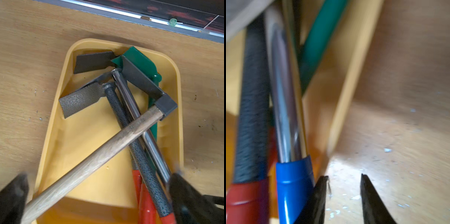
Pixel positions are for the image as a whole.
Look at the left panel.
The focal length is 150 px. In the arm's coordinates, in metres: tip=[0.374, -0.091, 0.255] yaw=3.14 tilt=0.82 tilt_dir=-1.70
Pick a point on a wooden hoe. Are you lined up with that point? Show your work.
Wooden hoe: at (91, 163)
Going straight down, the gripper lands at: (82, 165)
Offset right in the image ≈ 0.012 m
Offset up in the image ≈ 0.003 m
Image right, in the arm's axes = (cos(yaw), sin(yaw)) = (cos(3.14), sin(3.14)) = (-1.000, 0.002)
Image up, in the arm's axes = (-sin(yaw), cos(yaw)) = (-0.002, -1.000)
Move = offset right · image right + offset up · image up = 0.012 · (-1.000, 0.002) + 0.003 · (-0.002, -1.000) = (-0.012, -0.003) m
Goal = tip + move = (0.374, -0.091) + (-0.012, -0.003) = (0.362, -0.094) m
Distance to move = √((-0.012)² + (-0.003)²) = 0.012 m
Lined up (within 0.02 m)? 0.012 < 0.02, so yes
